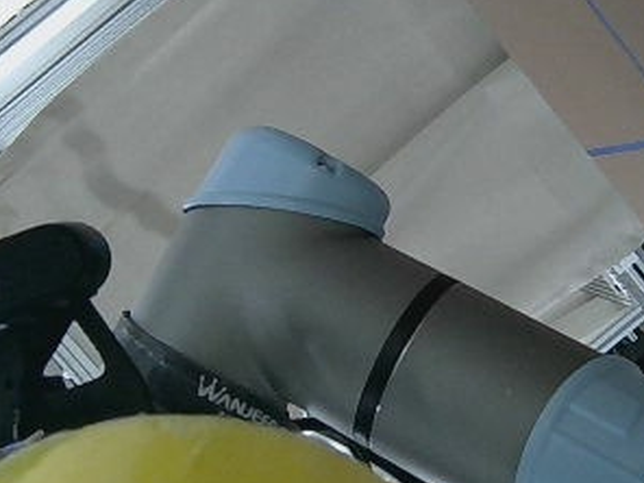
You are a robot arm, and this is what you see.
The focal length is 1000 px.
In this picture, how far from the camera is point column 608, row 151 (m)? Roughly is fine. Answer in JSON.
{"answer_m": 1.19}
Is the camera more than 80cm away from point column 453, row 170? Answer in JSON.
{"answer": true}
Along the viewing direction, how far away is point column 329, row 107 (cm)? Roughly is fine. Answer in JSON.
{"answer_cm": 175}
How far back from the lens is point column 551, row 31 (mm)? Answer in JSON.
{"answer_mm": 1055}
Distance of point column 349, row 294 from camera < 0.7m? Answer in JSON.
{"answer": true}
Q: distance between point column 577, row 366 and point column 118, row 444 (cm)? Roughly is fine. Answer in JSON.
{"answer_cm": 32}
